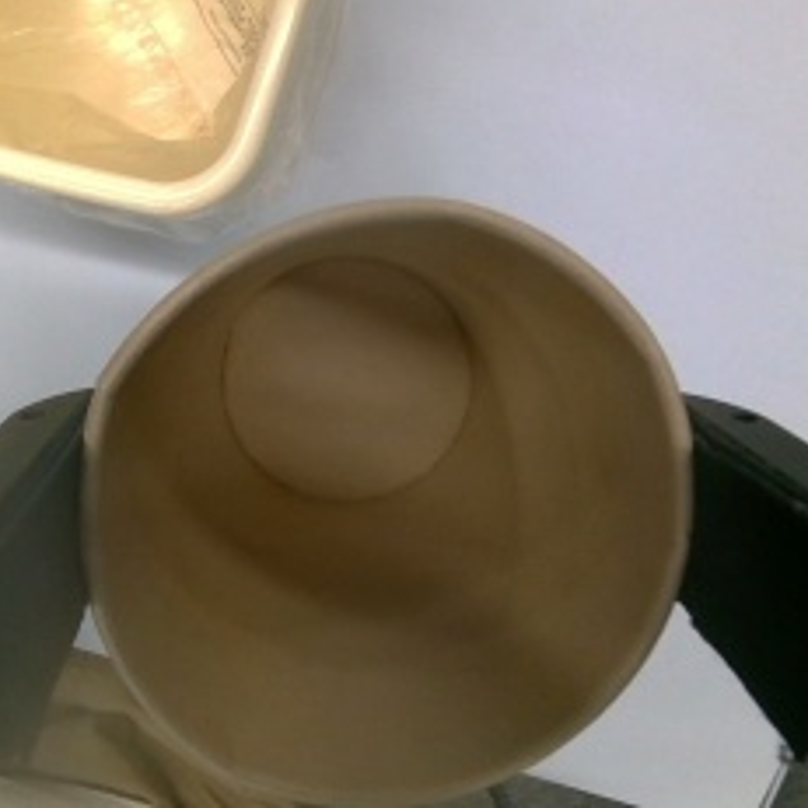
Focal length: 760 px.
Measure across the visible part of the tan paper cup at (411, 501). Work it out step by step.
Real size ≈ 6.4 cm
Edges: (85, 501), (687, 501)
Size in the image = 687 - 85 = 602 px
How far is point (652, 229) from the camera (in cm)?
35.2
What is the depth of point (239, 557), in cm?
11.5
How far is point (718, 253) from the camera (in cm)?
35.5
